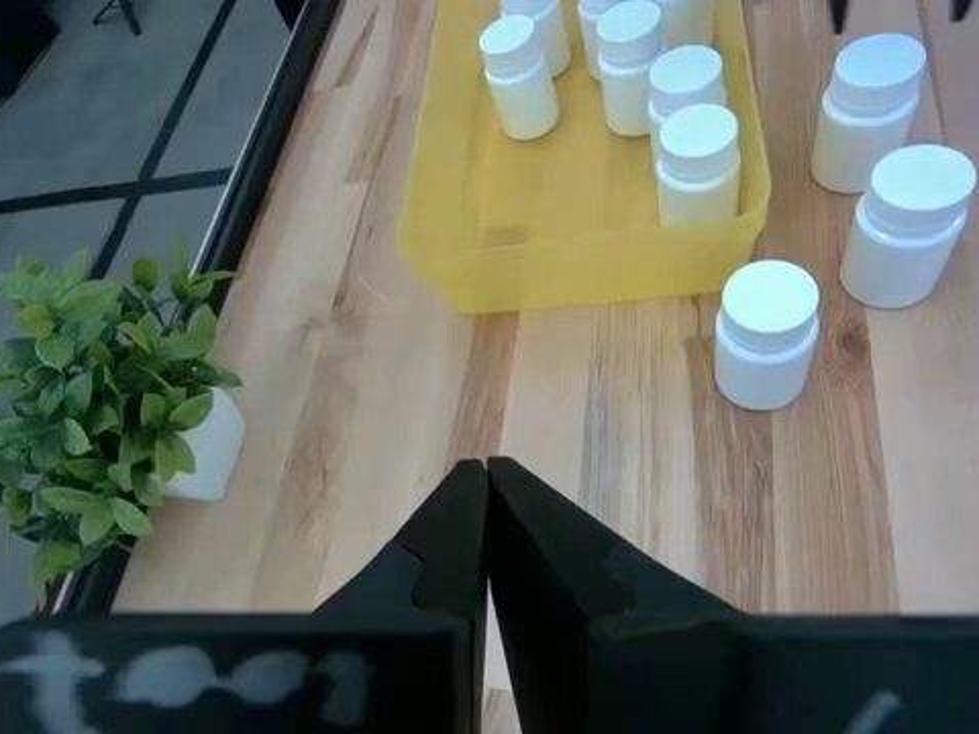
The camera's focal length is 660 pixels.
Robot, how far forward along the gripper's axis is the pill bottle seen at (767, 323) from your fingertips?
155mm
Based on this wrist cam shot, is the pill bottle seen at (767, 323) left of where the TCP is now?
no
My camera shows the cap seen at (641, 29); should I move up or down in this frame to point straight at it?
up
